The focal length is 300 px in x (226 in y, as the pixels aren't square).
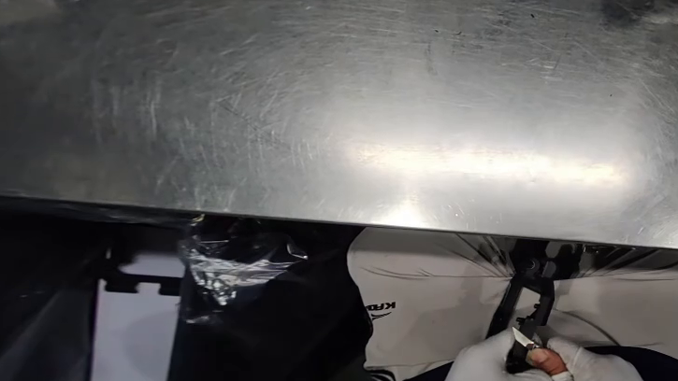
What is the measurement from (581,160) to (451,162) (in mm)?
88

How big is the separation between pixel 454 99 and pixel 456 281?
0.765ft

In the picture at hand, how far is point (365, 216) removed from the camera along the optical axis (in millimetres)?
233

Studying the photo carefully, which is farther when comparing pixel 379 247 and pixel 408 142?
pixel 379 247

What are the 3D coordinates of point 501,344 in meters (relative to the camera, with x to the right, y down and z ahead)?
(0.100, 0.161, 0.213)

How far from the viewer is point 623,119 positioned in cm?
16.6

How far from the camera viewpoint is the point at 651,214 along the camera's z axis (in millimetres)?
146

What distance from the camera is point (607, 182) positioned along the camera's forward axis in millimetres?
163

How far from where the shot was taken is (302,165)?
0.835 ft

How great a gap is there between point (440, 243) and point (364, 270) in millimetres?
88

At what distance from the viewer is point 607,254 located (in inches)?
10.44

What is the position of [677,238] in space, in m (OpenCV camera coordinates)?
(0.205, 0.033, 0.135)

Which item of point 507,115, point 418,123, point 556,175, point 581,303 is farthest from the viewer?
point 581,303

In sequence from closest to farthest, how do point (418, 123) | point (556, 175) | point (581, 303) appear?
point (556, 175) → point (418, 123) → point (581, 303)

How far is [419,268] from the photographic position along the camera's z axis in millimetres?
341

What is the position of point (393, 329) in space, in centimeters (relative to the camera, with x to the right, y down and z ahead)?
(3.3, 19.0, 34.2)

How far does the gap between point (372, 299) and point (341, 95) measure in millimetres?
263

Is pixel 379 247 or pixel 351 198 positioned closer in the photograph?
pixel 351 198

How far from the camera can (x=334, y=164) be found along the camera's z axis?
0.809ft

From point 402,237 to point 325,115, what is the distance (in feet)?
0.561

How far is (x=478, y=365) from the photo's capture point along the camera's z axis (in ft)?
0.668

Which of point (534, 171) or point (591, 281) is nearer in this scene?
point (534, 171)

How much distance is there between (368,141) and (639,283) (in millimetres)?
315
